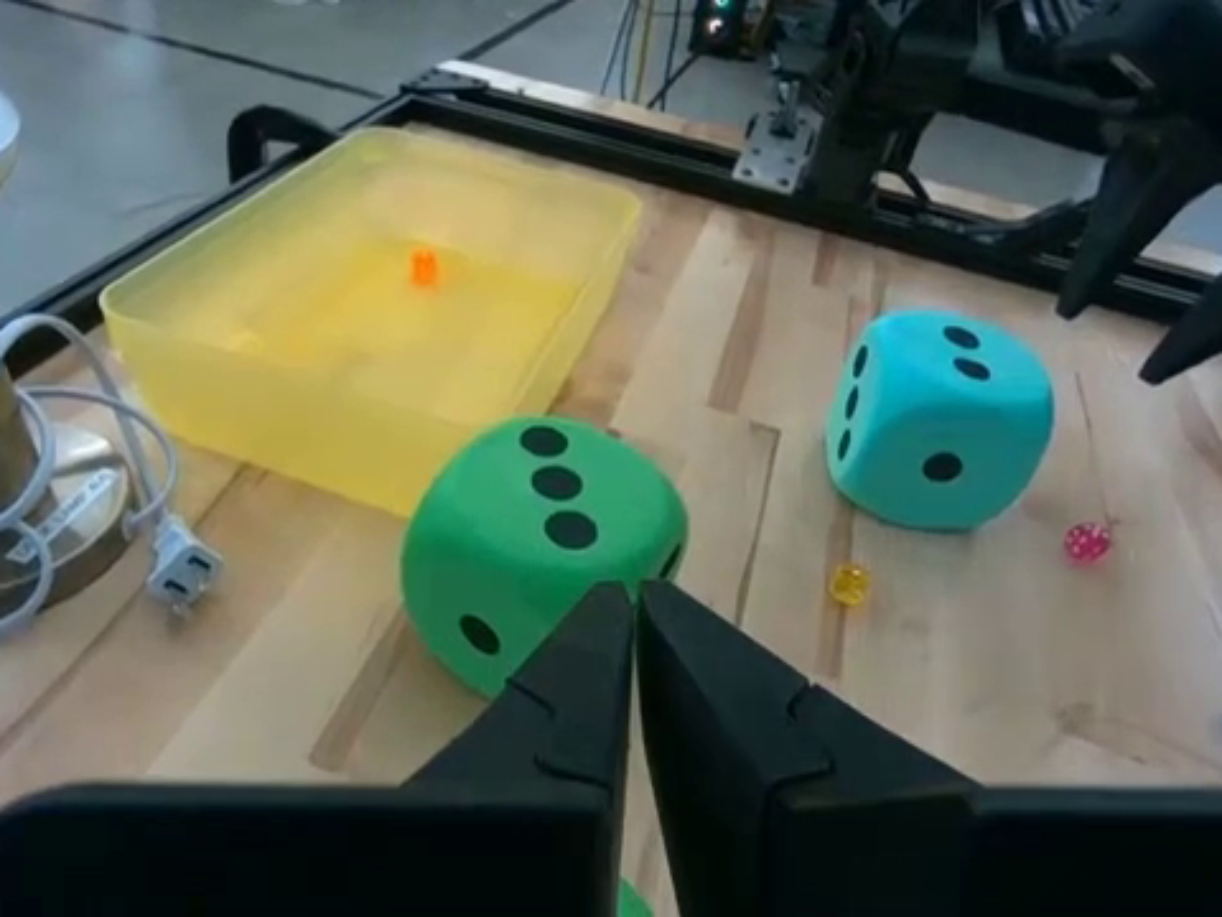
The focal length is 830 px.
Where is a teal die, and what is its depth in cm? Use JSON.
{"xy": [945, 403], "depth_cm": 35.3}
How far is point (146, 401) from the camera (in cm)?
36.0
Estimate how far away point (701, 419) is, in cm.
44.3
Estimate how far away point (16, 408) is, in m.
0.292
